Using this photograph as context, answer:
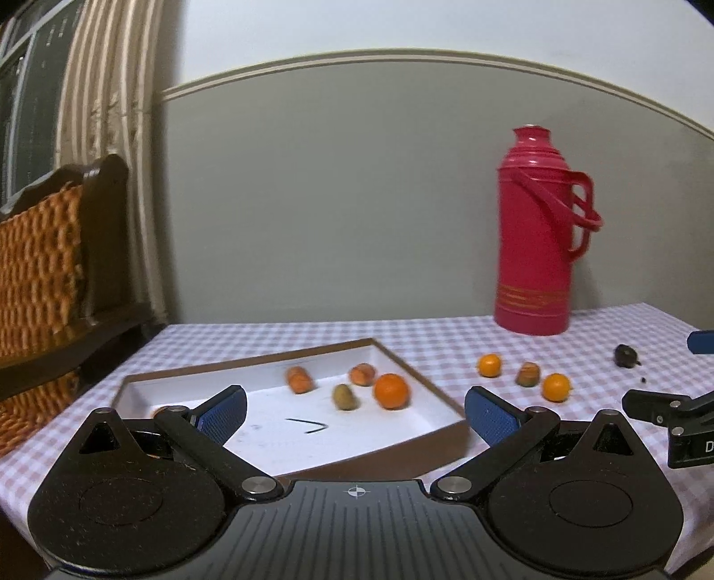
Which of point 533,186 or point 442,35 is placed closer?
point 533,186

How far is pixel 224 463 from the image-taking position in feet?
0.22

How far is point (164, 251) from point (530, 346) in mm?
781

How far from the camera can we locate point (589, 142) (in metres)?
0.56

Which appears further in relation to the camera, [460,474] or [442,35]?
[442,35]

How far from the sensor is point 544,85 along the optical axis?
0.54 m

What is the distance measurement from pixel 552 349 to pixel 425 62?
0.61 meters

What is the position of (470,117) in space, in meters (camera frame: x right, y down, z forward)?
(0.230, -0.388, 0.573)

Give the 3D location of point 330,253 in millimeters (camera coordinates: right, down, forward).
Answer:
(-53, -109, 665)

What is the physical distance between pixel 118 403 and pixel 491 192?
713mm

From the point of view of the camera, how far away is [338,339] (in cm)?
57.0

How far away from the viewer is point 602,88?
0.51 meters

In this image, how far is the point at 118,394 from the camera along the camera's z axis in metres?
0.30

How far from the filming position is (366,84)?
22.31 inches

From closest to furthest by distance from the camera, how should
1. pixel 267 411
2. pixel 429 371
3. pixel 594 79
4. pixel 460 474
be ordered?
pixel 460 474
pixel 267 411
pixel 429 371
pixel 594 79

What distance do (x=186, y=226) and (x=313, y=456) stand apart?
60.1 centimetres

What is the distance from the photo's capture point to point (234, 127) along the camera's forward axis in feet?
1.97

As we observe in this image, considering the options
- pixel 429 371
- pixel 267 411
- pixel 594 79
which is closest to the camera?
pixel 267 411

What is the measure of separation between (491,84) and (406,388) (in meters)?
0.64

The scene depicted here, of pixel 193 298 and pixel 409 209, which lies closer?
pixel 409 209

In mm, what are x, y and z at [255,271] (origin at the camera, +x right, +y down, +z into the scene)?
(-216, -77, 683)

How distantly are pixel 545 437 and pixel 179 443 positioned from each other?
0.325 feet

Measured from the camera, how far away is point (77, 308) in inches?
19.10
